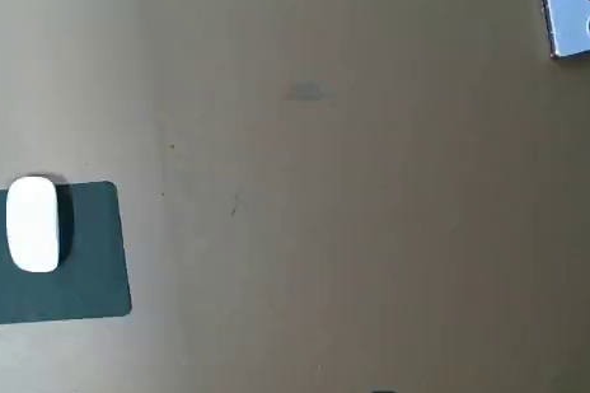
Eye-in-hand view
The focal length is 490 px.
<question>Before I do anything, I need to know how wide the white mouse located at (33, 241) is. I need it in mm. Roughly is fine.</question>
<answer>60</answer>
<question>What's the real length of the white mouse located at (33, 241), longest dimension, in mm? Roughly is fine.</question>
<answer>111</answer>
